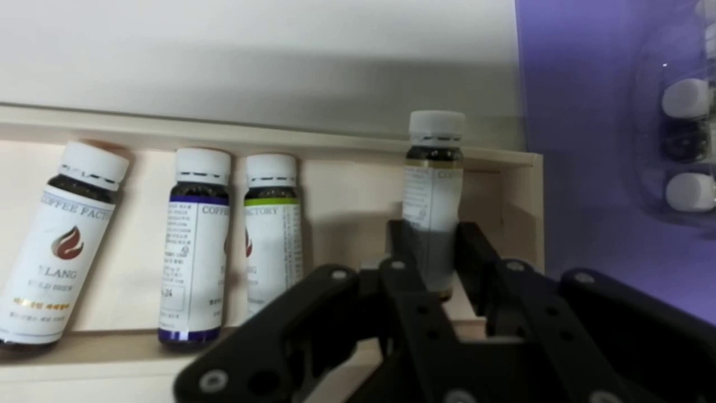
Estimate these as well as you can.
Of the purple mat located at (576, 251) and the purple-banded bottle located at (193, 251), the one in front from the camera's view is the purple-banded bottle.
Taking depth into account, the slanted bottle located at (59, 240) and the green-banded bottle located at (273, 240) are 7.9 cm apart.
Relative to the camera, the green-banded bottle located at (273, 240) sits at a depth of 17.2 cm.
